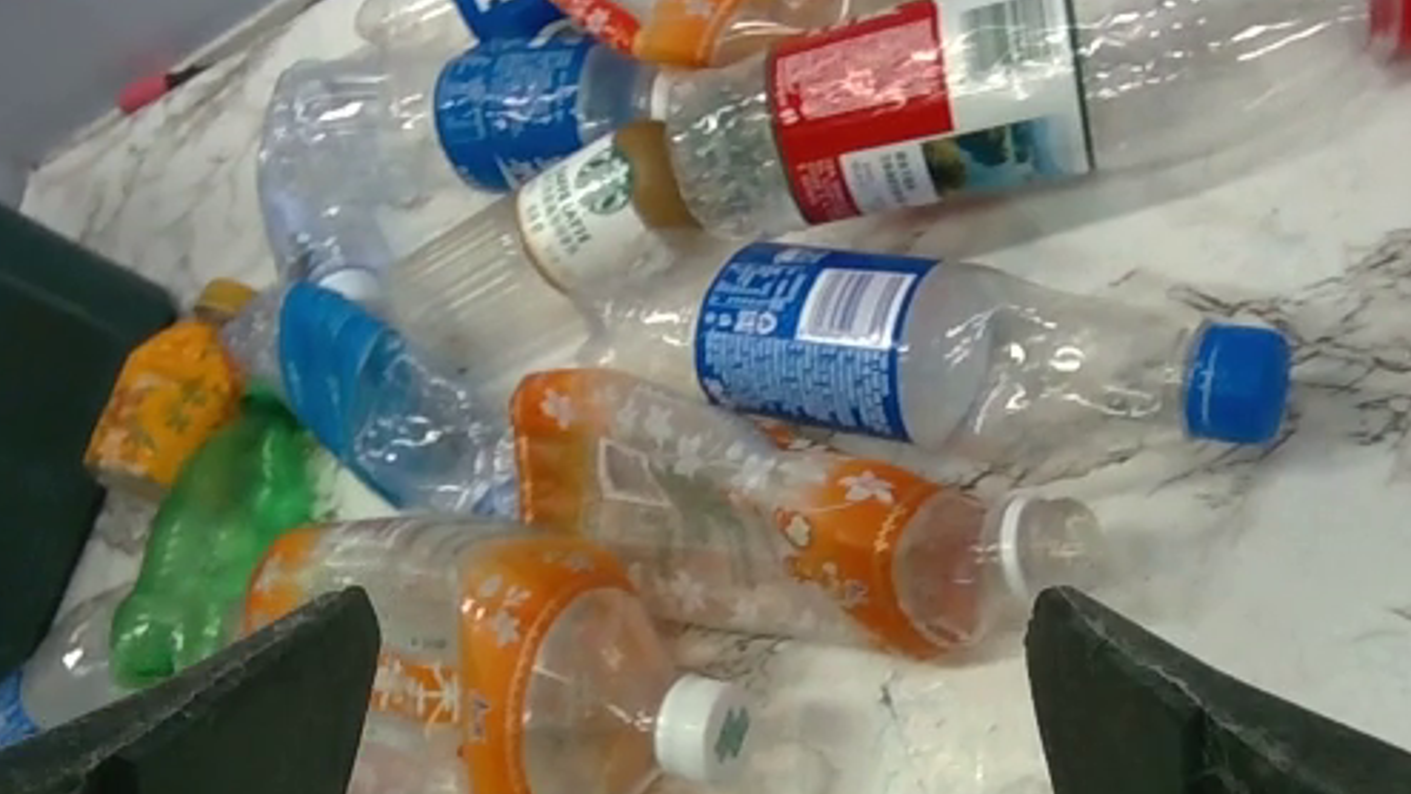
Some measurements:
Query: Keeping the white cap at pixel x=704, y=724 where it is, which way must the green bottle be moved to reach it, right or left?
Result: Right.
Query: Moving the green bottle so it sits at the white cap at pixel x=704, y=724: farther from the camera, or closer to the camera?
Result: Closer.
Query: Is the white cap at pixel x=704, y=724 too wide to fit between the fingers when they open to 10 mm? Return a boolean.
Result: True
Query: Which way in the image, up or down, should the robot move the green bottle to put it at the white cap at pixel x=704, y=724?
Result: Down.
